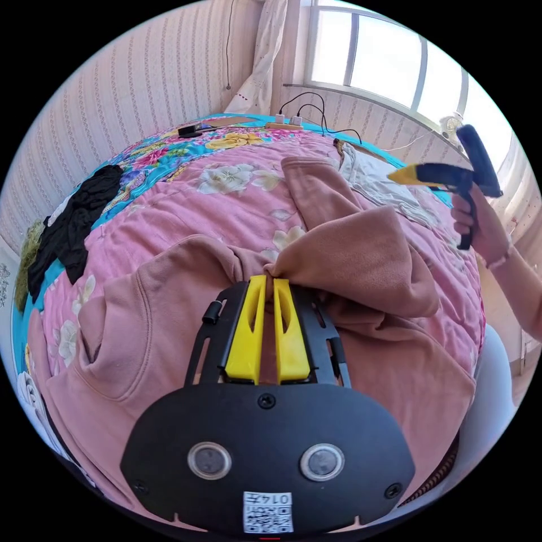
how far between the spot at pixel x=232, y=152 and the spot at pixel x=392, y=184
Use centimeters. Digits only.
48.5
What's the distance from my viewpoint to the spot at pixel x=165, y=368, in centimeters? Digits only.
11.4
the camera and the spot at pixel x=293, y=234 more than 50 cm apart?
No.
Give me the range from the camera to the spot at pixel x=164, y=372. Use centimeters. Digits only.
11.2
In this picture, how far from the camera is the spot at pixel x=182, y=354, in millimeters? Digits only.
123
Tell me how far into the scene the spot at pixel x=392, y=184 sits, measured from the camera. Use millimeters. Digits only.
344
